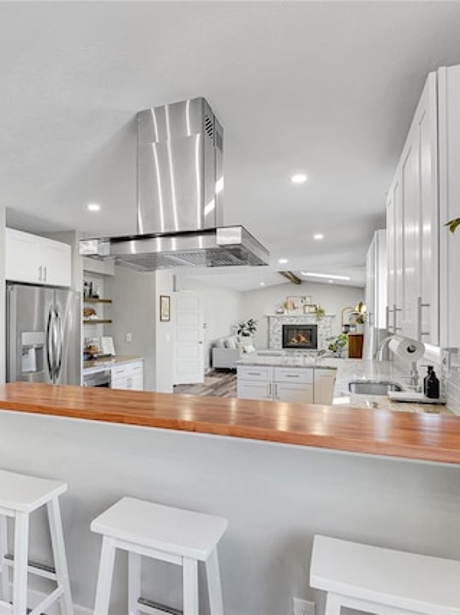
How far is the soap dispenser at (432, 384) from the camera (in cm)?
266.0
